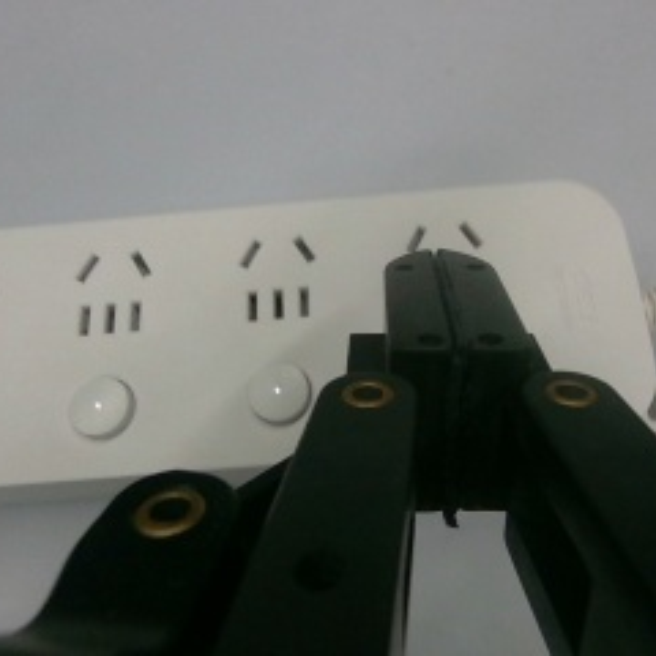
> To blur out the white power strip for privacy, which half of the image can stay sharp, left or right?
right
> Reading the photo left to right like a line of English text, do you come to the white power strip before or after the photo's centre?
before
